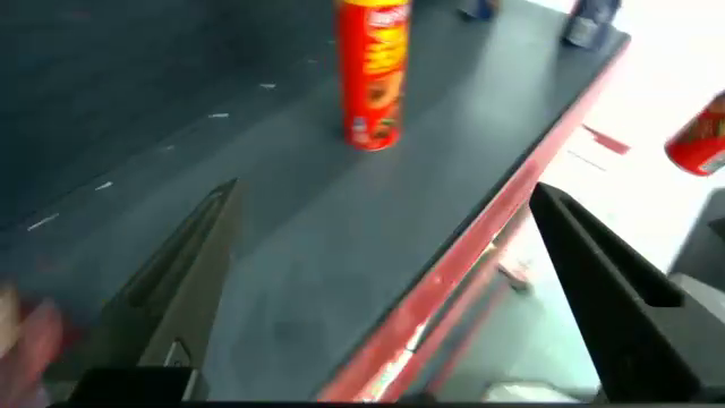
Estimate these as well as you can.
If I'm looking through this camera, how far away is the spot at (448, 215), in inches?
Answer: 15.3 in
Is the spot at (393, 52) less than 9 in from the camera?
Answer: no
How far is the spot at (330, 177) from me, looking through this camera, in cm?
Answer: 43.0 cm
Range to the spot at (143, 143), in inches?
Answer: 15.4 in
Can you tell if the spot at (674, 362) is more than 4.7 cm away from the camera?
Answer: yes
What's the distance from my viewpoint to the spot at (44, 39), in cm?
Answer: 28.6 cm
